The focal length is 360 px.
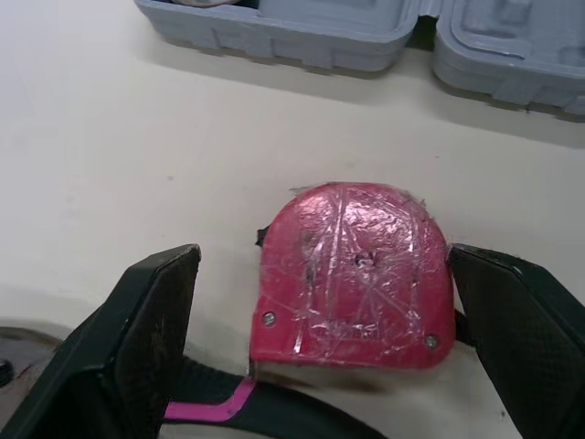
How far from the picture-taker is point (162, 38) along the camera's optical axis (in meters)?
0.161

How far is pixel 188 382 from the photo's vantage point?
0.315 feet

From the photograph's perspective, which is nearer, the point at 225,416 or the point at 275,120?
the point at 225,416

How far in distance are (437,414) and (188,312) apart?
7.5 cm

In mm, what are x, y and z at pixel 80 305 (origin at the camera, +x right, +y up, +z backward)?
(-73, -28, -121)

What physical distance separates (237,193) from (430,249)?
0.069 m

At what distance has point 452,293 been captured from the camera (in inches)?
3.89

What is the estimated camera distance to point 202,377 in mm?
97

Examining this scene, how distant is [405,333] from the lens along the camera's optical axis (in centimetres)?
9.3

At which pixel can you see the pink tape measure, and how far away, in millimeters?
[351, 273], 99 millimeters

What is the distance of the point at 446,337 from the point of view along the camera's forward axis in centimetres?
9.2

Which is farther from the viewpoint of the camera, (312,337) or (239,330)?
(239,330)

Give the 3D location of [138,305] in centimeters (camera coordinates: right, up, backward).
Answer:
(-2.8, -1.5, -6.4)

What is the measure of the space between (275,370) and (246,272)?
32 millimetres

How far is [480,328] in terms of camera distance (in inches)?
3.36

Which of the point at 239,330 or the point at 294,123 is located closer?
the point at 239,330

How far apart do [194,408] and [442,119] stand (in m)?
0.128

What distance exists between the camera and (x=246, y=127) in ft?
0.464
